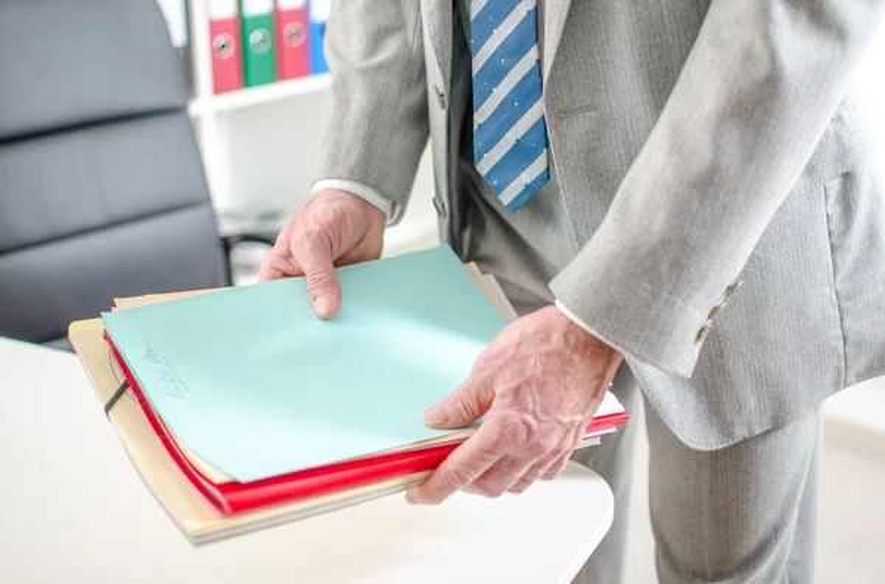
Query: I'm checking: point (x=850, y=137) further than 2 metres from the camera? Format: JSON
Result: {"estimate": false}
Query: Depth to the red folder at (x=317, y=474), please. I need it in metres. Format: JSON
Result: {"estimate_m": 1.042}
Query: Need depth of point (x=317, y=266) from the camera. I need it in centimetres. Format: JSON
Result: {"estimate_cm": 128.2}
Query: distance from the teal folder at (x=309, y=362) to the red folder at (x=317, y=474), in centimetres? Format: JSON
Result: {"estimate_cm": 14.6}
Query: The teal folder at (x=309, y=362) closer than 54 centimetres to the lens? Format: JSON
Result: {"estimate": false}
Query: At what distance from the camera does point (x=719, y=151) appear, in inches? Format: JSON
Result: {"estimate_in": 44.1}
